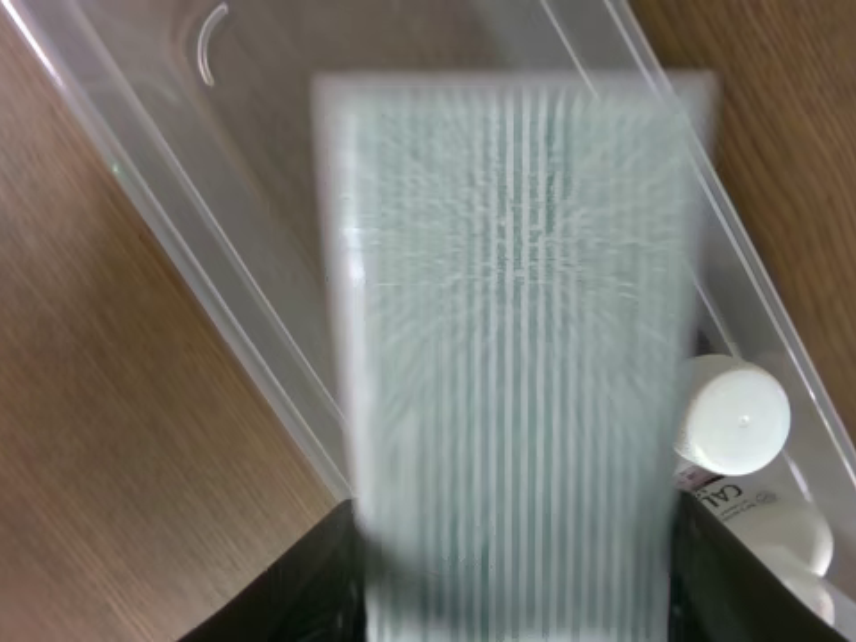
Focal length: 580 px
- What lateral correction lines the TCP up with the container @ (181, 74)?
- left 5.0 in
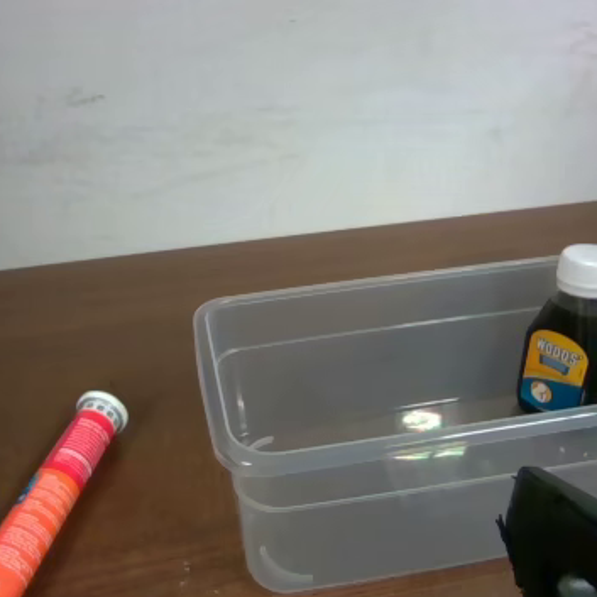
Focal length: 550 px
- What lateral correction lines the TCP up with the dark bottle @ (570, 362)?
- right 7.4 in
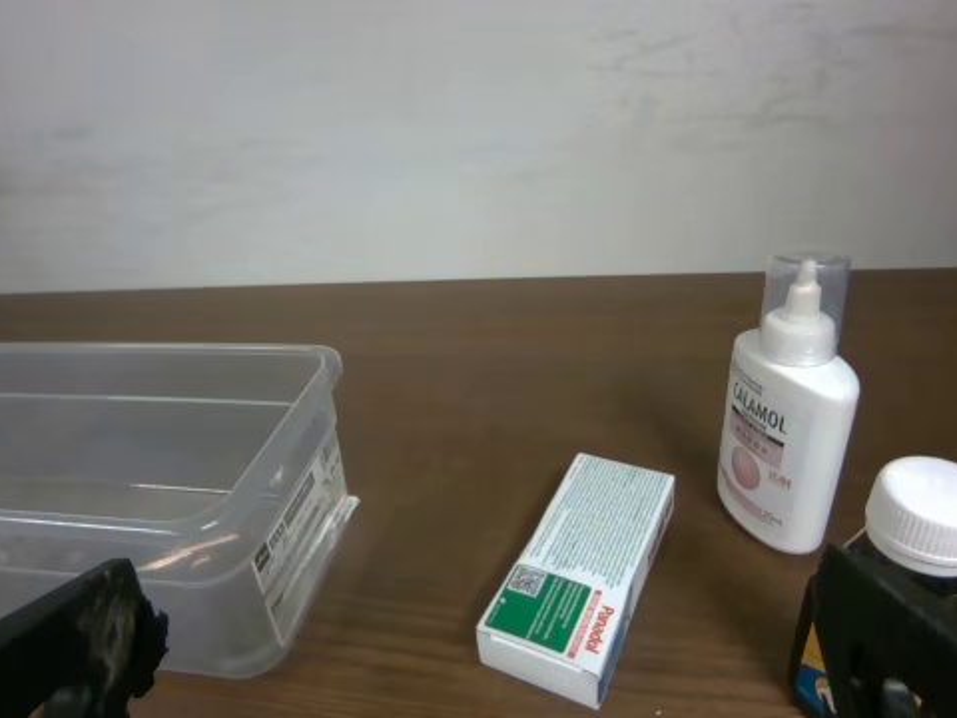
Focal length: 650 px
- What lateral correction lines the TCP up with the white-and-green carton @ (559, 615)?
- right 1.7 in
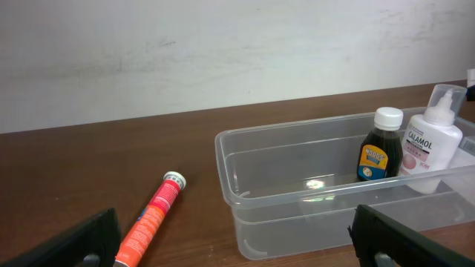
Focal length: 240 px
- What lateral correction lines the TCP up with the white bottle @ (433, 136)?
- right 9.6 in
